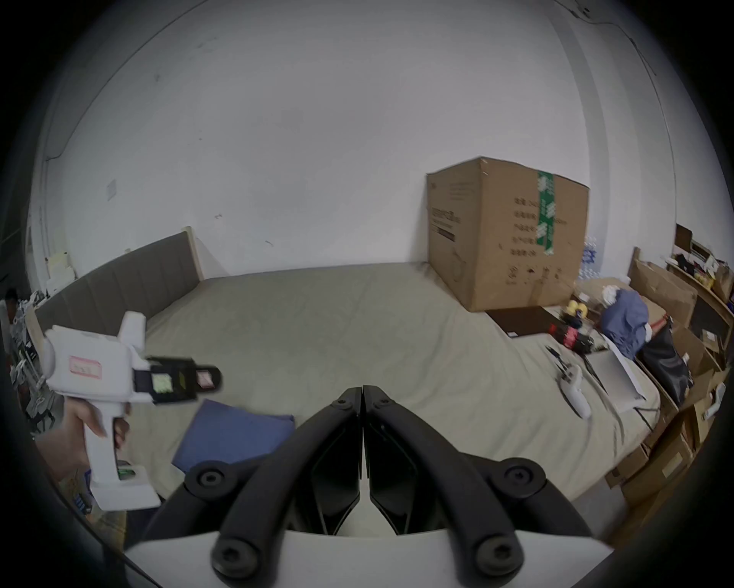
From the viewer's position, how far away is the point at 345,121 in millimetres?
904

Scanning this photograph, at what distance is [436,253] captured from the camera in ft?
3.417

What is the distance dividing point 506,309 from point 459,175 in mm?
502

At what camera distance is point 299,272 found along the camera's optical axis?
3.766ft

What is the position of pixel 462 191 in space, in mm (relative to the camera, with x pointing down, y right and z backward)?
(-356, 330, -649)

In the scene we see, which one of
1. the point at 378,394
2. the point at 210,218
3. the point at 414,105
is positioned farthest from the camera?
the point at 210,218

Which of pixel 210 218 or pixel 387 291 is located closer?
pixel 387 291

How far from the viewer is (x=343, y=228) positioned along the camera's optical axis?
115.7 centimetres

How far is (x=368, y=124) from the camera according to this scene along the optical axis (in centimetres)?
91.4

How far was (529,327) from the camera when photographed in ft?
1.854

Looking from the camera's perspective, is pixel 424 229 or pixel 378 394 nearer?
pixel 378 394

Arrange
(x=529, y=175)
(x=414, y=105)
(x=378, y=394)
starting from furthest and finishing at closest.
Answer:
(x=414, y=105) → (x=529, y=175) → (x=378, y=394)

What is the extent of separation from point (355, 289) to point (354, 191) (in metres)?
0.556

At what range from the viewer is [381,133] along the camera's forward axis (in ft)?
3.075

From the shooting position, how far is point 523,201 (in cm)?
52.1

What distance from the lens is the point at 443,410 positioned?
36.0 centimetres

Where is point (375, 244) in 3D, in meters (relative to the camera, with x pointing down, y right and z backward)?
(-0.284, 0.048, -1.200)

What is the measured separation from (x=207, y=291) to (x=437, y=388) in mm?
1217

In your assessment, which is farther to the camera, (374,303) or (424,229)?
(424,229)

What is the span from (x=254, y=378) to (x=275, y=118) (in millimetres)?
1262

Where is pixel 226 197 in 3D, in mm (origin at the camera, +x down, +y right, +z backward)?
(-579, -838, -1043)

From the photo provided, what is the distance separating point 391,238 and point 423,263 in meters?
0.226

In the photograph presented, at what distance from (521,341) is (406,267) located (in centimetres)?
71.3
